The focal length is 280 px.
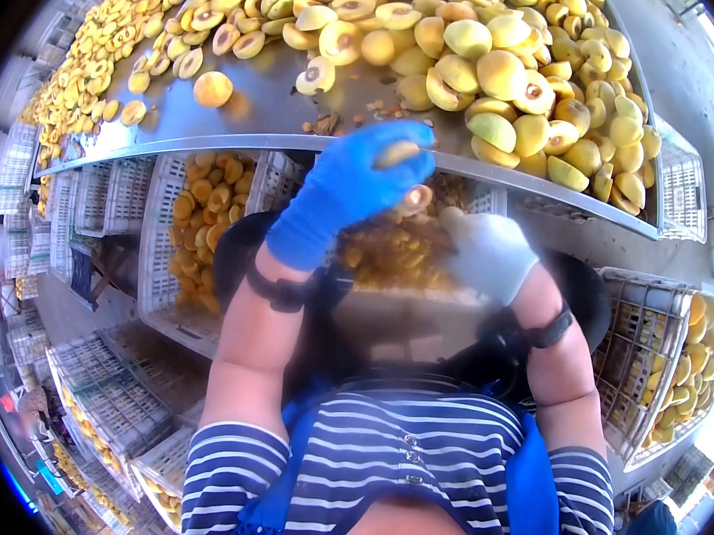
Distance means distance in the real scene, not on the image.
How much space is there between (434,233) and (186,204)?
69.4 cm

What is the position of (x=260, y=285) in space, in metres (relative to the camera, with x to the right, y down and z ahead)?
(-0.094, 0.018, 0.256)

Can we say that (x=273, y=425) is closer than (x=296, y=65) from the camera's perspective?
Yes

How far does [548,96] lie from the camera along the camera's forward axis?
24.1 centimetres

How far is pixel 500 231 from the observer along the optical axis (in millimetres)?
249

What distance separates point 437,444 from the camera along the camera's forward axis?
0.213 meters

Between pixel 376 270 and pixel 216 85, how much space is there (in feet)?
1.742

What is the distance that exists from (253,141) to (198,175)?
0.452 metres

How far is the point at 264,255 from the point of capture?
0.819 feet

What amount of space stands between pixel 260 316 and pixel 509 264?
0.249 metres

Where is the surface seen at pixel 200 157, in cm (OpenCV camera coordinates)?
(-45.5, -31.1, 64.8)

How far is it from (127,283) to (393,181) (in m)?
1.336

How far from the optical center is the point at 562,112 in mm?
268

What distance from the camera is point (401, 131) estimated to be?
23.1 cm

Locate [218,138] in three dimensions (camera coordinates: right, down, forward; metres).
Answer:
(-0.208, -0.190, 0.336)

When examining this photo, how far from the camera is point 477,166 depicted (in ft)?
0.966

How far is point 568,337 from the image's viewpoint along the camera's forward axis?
0.709 ft

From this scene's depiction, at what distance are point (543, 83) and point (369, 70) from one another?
0.264 m

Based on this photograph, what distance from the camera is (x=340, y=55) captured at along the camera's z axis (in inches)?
12.77
